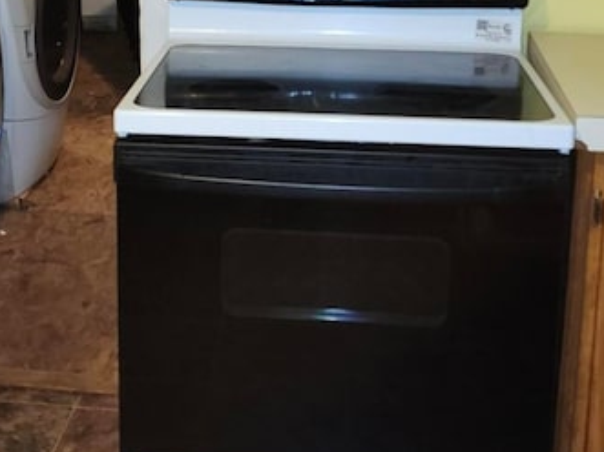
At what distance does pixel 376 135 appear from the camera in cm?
197

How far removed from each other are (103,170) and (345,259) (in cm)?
260

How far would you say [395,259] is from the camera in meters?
2.02

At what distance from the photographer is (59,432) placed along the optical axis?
2.80 meters

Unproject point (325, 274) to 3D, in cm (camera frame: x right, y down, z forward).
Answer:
(4, 7, 204)

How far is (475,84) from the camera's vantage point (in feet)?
7.30

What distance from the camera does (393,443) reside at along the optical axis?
210cm

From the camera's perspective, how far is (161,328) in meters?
2.09

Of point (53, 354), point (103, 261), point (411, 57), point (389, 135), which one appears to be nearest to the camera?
point (389, 135)

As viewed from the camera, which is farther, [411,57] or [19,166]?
[19,166]

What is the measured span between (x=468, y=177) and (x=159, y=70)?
617mm

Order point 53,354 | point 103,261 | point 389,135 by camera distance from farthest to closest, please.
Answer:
point 103,261 > point 53,354 > point 389,135

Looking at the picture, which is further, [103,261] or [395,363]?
[103,261]

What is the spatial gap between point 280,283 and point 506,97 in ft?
1.57

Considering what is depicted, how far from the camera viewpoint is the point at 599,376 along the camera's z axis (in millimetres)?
2083

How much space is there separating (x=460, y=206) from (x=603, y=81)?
0.38 metres

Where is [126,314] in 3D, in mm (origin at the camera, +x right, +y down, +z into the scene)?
(-272, 138, 2082)

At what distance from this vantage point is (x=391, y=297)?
2.04 metres

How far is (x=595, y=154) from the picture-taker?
1.98 metres

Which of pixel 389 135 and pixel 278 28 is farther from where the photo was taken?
pixel 278 28

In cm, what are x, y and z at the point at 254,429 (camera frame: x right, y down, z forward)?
(-8, 32, 212)

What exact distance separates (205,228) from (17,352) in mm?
1288

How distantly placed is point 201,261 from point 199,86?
0.31 metres
